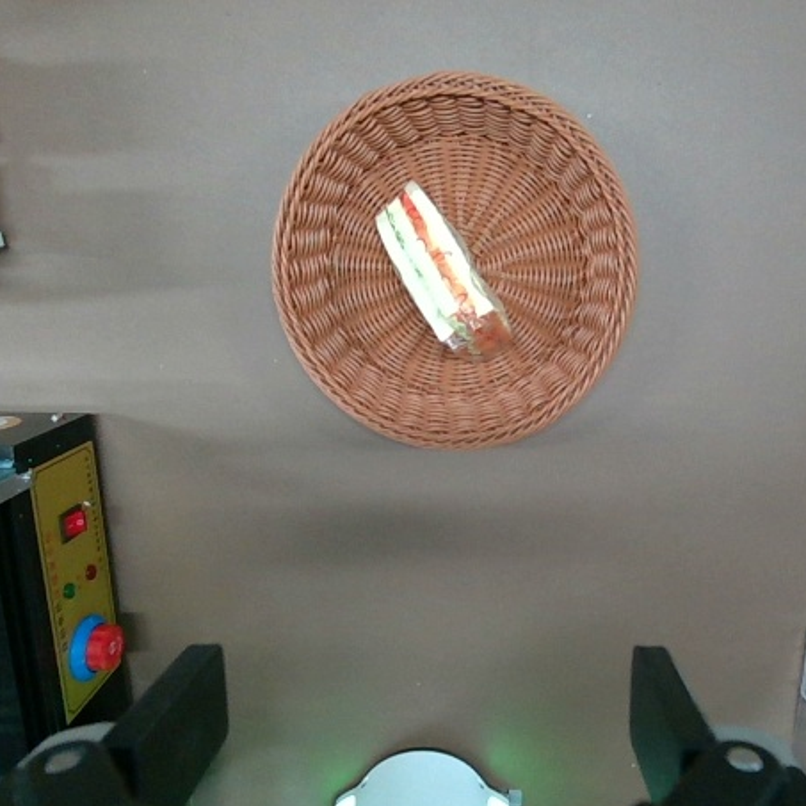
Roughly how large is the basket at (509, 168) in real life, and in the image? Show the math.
True size ~ 29.2 cm
Opposite edges: (454, 73), (454, 447)
Apparent size = 447 - 73 = 374 px
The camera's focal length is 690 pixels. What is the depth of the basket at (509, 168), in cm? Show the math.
Depth = focal length * true size / apparent size = 690 * 29.2 / 374 = 53.9 cm
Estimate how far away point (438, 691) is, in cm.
71.7
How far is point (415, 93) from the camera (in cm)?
51.7
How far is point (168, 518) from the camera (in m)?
0.664
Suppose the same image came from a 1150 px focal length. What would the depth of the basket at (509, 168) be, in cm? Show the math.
Depth = focal length * true size / apparent size = 1150 * 29.2 / 374 = 89.8 cm
